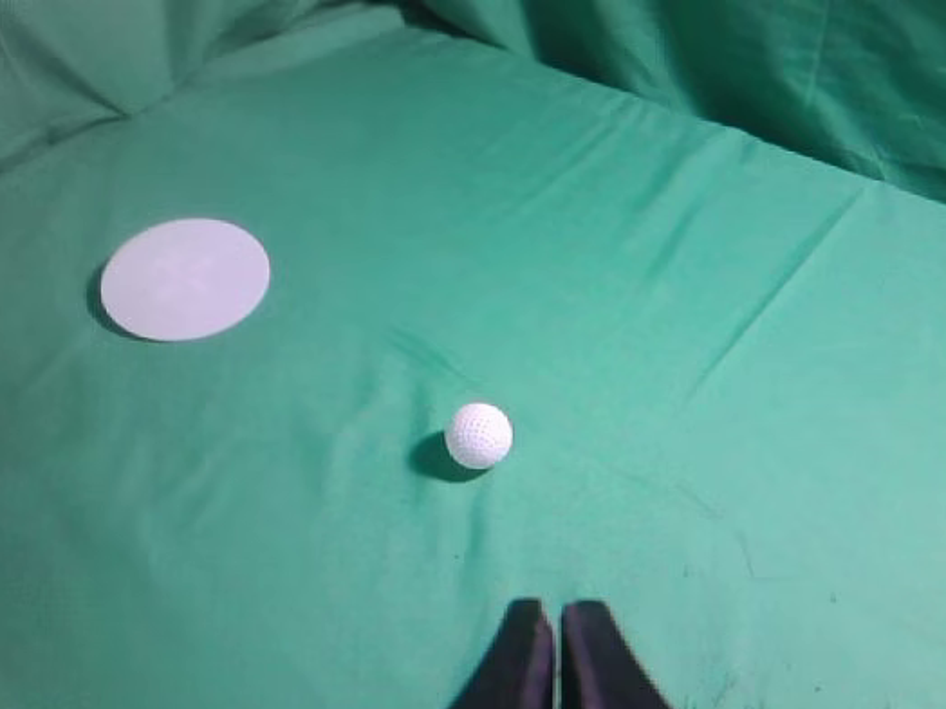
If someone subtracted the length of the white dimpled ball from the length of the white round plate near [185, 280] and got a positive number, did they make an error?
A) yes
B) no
B

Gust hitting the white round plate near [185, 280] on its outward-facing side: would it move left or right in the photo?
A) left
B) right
B

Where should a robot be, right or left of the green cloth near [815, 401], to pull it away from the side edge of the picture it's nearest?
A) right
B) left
B

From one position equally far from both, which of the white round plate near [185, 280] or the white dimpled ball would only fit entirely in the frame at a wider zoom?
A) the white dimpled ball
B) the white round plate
B

